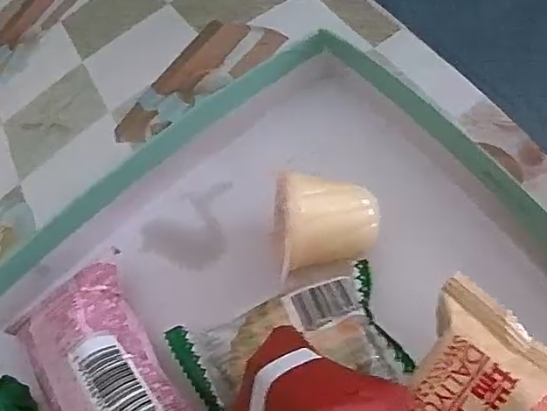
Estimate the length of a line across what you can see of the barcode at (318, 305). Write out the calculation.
True size ~ 2.2 cm
Edges: (295, 313), (354, 294)
Size in the image = sqrt((354 - 295)**2 + (313 - 294)**2) = 62 px
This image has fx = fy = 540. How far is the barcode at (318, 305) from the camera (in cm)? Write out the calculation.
Depth = focal length * true size / size in the image = 540 * 2.2 / 62 = 19.2 cm
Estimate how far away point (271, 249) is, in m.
0.222
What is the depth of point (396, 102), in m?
0.216
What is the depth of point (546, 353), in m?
0.148
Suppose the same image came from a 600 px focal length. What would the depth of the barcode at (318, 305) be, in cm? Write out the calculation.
Depth = focal length * true size / size in the image = 600 * 2.2 / 62 = 21.3 cm
